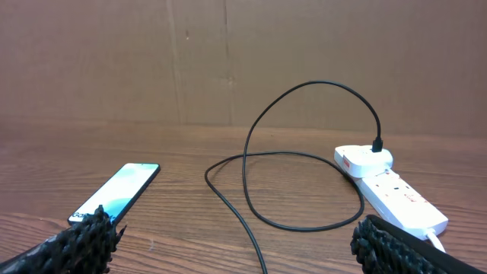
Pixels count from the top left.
1. How far is the phone from where the picture was taken? In centimeters, please. Round it.
Roughly 40 cm.
2. What's the sideways correction so the jaws line up with the phone? In centimeters, please. Round it.
Left: 20 cm.
